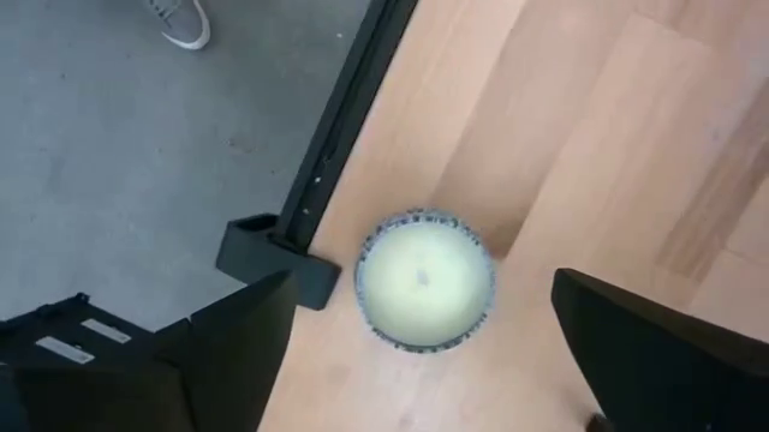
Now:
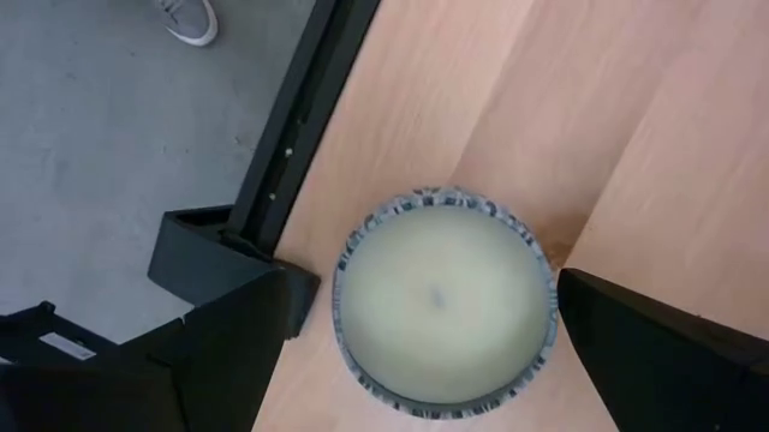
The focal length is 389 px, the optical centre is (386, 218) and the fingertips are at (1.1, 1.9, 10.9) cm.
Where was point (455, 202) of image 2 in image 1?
[432, 219]
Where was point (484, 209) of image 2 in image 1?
[450, 224]
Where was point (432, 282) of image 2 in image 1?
[419, 270]
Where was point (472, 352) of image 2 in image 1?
[444, 312]
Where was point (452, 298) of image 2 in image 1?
[432, 279]
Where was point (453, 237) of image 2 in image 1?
[431, 241]
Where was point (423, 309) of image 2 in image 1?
[414, 286]
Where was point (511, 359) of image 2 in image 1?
[467, 315]
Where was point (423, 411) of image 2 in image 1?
[413, 349]
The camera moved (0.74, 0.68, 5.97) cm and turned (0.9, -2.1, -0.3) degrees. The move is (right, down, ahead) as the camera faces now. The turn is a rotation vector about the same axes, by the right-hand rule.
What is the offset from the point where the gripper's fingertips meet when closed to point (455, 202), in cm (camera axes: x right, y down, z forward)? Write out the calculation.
Same point in image 1: (432, 219)
Lens distortion: small
With the camera's turn undone = (432, 219) rotated by (-0.9, 2.1, 0.3) degrees = (447, 225)
Disparity in y = 225 - 202 = 23 px
Pixels from centre = 225 - 218 = 7 px
Depth = (focal length · move down - pixels from centre · move ahead) / disparity = (389 · 0.68 - 7 · 5.97) / 23 = (264.52 - 41.79) / 23 = 222.73 / 23 = 9.7 cm
Right of the camera = (x - centre x) · depth / focal length = (455 - 386) · 9.7 / 389 = 1.7 cm
Down from the camera = (y - centre y) · depth / focal length = (202 - 218) · 9.7 / 389 = -0.4 cm
From the fingertips = (right, down, depth) - fingertips = (1.7, -0.4, 9.7) - (1.1, 1.9, 10.9) = (0.6, -2.3, -1.2) cm
Is that point where the fingertips would close? no
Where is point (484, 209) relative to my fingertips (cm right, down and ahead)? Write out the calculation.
Same point in image 1: (450, 224)
Lens distortion: small
With the camera's turn undone = (450, 224) rotated by (-0.9, 2.1, 0.3) degrees = (465, 231)
Disparity in y = 231 - 209 = 22 px
Pixels from centre = 231 - 218 = 13 px
Depth = (focal length · move down - pixels from centre · move ahead) / disparity = (389 · 0.68 - 13 · 5.97) / 22 = (264.52 - 77.61) / 22 = 186.91 / 22 = 8.5 cm
Right of the camera = (x - centre x) · depth / focal length = (484 - 386) · 8.5 / 389 = 2.1 cm
Down from the camera = (y - centre y) · depth / focal length = (209 - 218) · 8.5 / 389 = -0.2 cm
From the fingertips = (right, down, depth) - fingertips = (2.1, -0.2, 8.5) - (1.1, 1.9, 10.9) = (1.0, -2.1, -2.4) cm
Is that point where the fingertips would close? no
